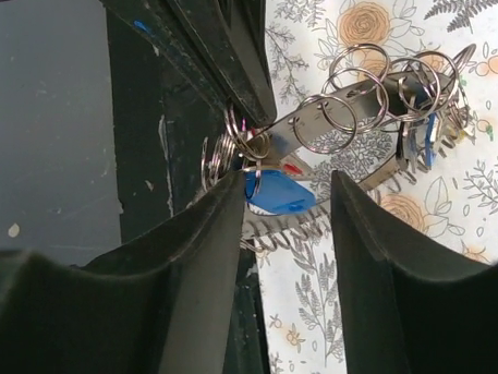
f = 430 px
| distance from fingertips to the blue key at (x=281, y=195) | 1.6 cm |
